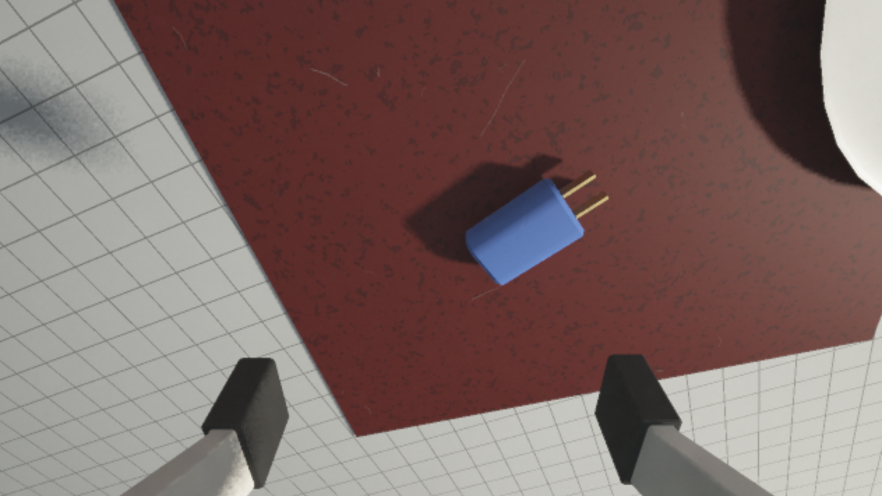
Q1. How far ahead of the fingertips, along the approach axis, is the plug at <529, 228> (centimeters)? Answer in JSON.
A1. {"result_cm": 8.9}

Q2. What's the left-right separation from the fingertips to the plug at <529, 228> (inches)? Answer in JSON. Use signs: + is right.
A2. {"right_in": 1.6}

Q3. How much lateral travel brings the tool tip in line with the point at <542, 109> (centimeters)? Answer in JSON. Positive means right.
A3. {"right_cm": 4.4}

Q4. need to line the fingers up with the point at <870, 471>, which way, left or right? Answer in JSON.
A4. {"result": "right"}

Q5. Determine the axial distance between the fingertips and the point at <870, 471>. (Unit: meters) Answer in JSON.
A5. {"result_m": 0.129}

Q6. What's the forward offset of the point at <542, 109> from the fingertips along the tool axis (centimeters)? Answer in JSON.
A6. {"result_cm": 10.8}

